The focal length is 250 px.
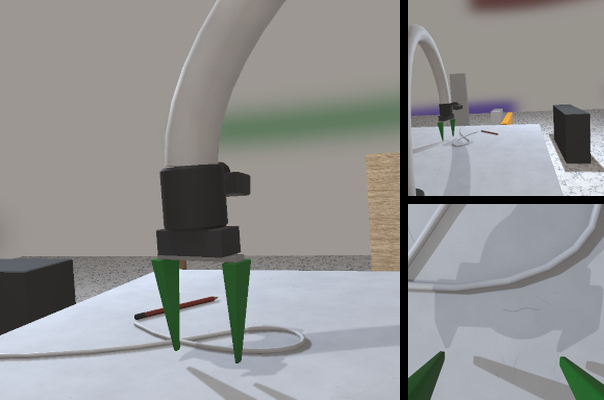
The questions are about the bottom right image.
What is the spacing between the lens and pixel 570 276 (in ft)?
0.560

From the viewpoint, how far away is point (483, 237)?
16.2cm

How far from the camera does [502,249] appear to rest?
6.46 inches

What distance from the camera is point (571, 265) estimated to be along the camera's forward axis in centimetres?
16.9

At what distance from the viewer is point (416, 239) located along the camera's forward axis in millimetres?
155

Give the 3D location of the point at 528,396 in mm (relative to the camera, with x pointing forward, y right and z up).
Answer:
(186, 16, -67)

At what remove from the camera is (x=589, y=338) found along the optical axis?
0.590 feet

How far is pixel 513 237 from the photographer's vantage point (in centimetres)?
16.3

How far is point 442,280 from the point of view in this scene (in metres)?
0.165

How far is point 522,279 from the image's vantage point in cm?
16.3
